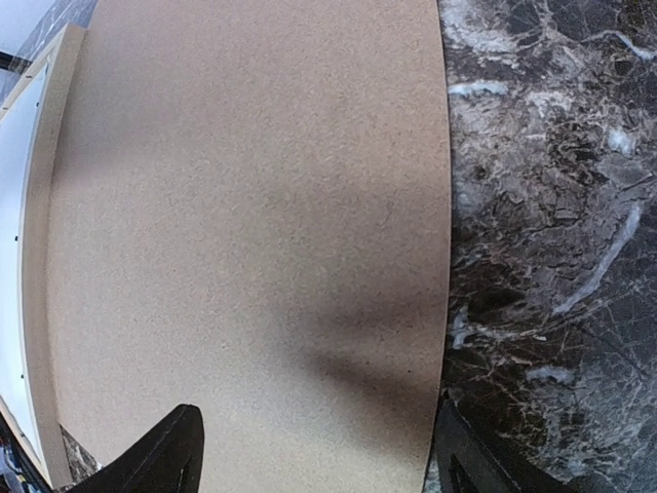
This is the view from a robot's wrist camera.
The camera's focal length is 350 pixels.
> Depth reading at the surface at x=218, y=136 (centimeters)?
14.3 cm.
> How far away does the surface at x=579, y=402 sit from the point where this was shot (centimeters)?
7.6 cm.
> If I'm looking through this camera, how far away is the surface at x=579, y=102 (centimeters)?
7.9 cm.
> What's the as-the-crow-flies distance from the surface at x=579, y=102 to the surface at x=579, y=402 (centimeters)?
8.9 cm.
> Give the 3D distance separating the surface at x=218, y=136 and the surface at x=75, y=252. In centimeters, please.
15.2 cm.
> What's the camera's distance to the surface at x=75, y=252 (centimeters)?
20.7 cm.
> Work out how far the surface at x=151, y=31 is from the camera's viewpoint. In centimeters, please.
18.1 cm.
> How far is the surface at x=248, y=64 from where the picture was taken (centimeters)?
13.7 cm.
